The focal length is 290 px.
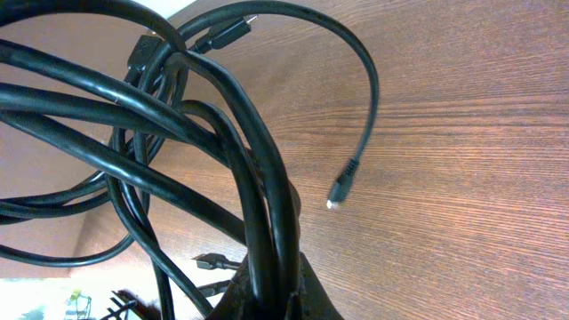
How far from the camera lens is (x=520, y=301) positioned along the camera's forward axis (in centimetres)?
21.5

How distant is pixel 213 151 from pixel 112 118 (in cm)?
3.1

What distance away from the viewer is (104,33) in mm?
873

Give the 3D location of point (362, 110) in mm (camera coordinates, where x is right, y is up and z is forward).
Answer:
(98, 60, 352)

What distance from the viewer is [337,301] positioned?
0.996ft

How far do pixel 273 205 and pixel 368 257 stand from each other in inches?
10.07

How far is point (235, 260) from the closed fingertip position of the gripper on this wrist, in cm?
34.7

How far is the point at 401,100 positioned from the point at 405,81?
2.3 cm

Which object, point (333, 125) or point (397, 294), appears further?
point (333, 125)

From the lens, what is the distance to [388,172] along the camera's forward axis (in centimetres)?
30.9

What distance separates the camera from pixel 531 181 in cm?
23.1

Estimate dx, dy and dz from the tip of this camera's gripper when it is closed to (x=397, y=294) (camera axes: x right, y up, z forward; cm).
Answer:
(10.9, -9.2, 17.4)

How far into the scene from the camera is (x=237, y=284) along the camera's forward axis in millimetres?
69

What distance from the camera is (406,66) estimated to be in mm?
331

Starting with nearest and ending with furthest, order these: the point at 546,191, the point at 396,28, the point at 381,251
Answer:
the point at 546,191, the point at 381,251, the point at 396,28

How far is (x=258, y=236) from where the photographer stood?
7.2 cm

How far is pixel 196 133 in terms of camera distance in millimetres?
87

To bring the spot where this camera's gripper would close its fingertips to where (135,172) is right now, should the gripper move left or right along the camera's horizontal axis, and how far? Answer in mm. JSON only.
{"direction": "left", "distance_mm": 42}

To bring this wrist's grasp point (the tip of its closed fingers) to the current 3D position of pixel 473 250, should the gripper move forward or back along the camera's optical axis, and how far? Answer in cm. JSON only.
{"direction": "forward", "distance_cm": 14.8}

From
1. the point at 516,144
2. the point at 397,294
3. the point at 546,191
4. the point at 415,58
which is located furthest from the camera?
the point at 415,58

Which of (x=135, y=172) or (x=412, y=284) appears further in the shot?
(x=412, y=284)

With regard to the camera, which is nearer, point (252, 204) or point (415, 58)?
point (252, 204)

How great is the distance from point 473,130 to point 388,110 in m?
0.088

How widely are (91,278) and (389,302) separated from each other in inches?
29.18

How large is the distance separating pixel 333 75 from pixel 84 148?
35.9 cm

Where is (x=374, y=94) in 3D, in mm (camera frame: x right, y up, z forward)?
(109, 76, 339)

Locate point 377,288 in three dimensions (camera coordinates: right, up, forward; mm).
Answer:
(94, -127, 282)
